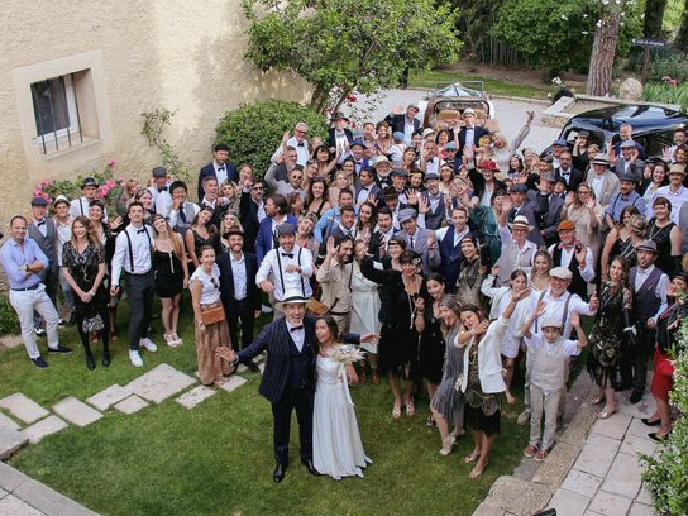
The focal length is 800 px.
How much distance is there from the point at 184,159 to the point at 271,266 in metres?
4.98

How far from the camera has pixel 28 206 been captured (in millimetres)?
10705

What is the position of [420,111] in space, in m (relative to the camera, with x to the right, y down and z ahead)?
(1.61, -3.08, 16.83)

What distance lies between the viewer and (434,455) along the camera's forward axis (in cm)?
804

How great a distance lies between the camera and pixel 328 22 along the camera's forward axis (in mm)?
13403

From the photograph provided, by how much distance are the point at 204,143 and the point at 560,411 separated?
25.5ft

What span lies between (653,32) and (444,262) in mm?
22456

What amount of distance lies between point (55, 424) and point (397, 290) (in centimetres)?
389

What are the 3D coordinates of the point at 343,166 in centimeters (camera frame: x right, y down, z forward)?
(-1, -126, 1097)

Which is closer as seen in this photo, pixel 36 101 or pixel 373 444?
pixel 373 444

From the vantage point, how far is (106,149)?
11778 mm

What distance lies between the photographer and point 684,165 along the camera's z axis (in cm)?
1062

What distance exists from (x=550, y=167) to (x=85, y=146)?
6.56m

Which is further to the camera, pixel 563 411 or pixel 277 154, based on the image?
pixel 277 154

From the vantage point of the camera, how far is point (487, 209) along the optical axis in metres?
9.82

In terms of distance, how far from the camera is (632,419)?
323 inches

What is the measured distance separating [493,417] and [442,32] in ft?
27.8

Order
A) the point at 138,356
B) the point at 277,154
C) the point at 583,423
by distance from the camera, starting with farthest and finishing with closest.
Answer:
the point at 277,154 → the point at 138,356 → the point at 583,423

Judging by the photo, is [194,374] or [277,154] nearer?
[194,374]

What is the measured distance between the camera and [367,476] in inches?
306

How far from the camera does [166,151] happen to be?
1270cm

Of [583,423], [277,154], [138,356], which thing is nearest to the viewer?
[583,423]

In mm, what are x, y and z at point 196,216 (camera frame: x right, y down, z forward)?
(-1817, -507, 9837)
